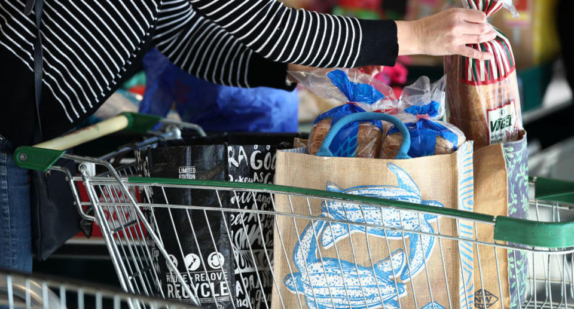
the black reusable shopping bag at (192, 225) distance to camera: 168.0 cm.
